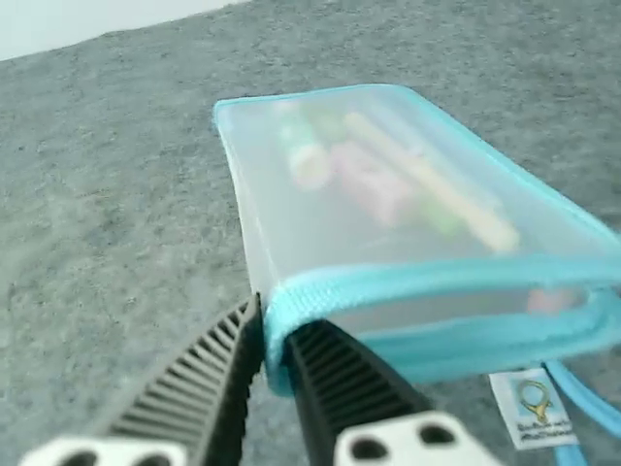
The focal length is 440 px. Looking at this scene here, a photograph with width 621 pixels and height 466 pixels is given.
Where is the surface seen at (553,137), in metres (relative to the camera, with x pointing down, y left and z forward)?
(-0.051, -0.127, 0.229)

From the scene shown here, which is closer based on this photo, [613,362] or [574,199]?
[613,362]

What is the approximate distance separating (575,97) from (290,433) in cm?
22.7

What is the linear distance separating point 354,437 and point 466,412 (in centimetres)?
11.4

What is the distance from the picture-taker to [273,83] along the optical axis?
282 mm

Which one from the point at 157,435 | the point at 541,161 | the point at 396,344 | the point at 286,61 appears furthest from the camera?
the point at 286,61

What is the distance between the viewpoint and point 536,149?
0.227 metres

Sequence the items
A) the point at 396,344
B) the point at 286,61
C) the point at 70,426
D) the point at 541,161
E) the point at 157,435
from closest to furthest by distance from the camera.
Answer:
the point at 157,435 < the point at 396,344 < the point at 70,426 < the point at 541,161 < the point at 286,61

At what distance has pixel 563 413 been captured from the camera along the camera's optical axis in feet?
0.536

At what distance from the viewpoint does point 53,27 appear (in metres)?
0.326

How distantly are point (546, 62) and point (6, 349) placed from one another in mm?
326

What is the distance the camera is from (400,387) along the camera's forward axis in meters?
0.088

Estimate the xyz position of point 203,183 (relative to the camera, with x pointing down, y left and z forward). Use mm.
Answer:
(-29, 59, 243)

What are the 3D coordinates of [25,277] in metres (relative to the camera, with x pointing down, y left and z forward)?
(0.021, 0.146, 0.227)

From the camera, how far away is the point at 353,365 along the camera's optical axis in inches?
3.83

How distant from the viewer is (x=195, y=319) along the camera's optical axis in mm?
202

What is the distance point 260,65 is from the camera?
11.60 inches

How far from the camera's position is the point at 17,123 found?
292 millimetres

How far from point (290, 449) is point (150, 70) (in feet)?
0.851

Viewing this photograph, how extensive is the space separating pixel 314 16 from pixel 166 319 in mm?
238

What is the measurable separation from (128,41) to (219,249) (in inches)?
8.10

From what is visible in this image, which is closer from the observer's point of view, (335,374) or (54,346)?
(335,374)

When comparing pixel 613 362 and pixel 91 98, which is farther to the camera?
pixel 91 98
